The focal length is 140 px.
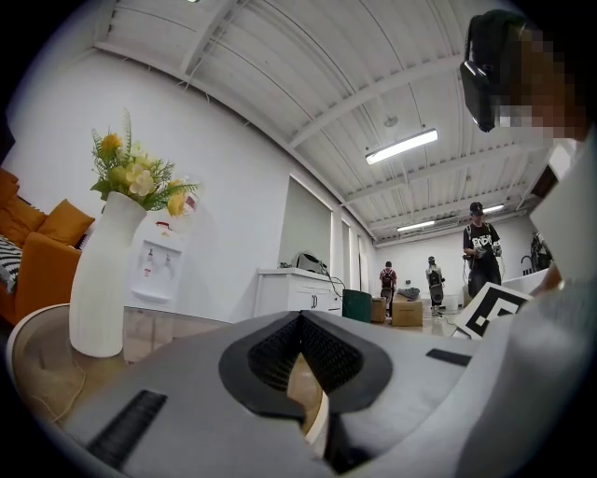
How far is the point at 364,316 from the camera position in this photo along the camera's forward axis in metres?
1.920

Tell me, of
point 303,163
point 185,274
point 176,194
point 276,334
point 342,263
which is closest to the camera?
point 276,334

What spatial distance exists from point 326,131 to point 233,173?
164.2 centimetres

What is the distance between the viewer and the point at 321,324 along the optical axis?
0.258 feet

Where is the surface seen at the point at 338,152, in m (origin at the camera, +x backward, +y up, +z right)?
(-2.311, 1.602, 0.719)

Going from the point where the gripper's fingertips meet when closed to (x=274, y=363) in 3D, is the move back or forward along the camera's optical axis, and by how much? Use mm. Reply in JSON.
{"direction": "back", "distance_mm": 45}

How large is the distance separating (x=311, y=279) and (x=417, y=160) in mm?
3055

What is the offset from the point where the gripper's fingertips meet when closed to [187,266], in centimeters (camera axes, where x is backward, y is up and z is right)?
(-86.3, -17.2, -93.4)

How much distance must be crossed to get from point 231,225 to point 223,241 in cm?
19.2

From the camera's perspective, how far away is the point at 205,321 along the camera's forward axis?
433mm

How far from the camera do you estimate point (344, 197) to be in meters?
3.364

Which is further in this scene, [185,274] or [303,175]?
[303,175]

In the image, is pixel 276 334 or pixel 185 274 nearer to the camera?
pixel 276 334

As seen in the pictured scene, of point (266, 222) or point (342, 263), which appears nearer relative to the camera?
point (266, 222)

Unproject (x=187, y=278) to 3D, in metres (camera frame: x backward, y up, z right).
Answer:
(-0.953, -0.323, -0.918)

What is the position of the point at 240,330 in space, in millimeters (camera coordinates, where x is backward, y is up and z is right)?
(-68, -52, -33)

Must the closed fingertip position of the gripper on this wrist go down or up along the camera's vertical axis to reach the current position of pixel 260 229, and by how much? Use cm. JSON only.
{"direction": "up", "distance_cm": 17.2}

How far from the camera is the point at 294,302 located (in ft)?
3.725

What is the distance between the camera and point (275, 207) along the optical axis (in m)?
1.865

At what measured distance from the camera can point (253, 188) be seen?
1.641 m

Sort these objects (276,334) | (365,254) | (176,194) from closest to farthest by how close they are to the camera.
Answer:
1. (276,334)
2. (176,194)
3. (365,254)

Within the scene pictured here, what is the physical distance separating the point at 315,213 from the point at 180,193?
2679mm

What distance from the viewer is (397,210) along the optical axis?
3670 millimetres

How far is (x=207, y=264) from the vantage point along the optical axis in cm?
110.7

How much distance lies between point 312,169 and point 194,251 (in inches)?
91.08

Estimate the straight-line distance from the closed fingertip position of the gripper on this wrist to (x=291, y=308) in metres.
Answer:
1.122

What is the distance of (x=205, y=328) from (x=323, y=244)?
8.253 feet
